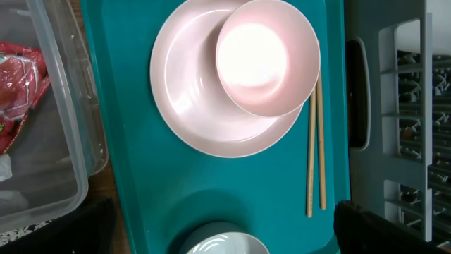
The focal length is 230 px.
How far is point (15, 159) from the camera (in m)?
0.224
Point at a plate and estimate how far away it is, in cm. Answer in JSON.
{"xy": [229, 133], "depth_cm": 27.8}
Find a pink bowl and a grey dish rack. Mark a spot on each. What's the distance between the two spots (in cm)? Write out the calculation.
Pink bowl: at (268, 58), depth ≈ 28.0 cm
Grey dish rack: at (398, 80), depth ≈ 26.8 cm
Difference across the image ≈ 15.4 cm
Depth difference = 28.0 - 26.8 = 1.2 cm
Distance = √(difference across the image² + depth difference²) = √(15.4² + 1.2²) = 15.4 cm
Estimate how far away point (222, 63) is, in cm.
26.7
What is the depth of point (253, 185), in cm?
30.3
